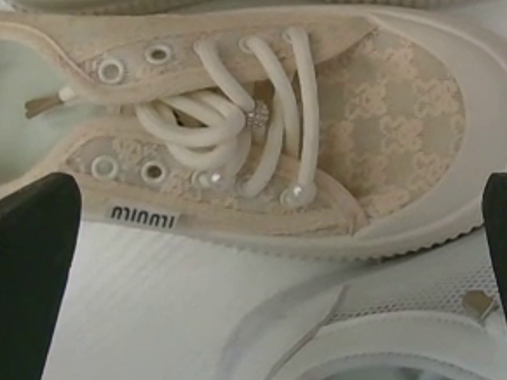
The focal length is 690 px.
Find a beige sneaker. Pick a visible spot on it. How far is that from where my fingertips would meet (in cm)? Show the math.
Where the fingertips would meet: at (279, 194), depth ≈ 14.9 cm
Beige sneaker: at (328, 131), depth ≈ 23.6 cm
Forward = object depth - fingertip depth = 23.6 - 14.9 = 8.7 cm
Right of the fingertips ≈ 1.5 cm
Down from the fingertips ≈ -1.0 cm
Distance = √(forward² + right² + down²) = √(8.7² + 1.5² + (-1.0)²) = 8.9 cm
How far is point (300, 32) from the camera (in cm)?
22.7
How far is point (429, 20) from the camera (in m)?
0.243
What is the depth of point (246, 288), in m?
0.283
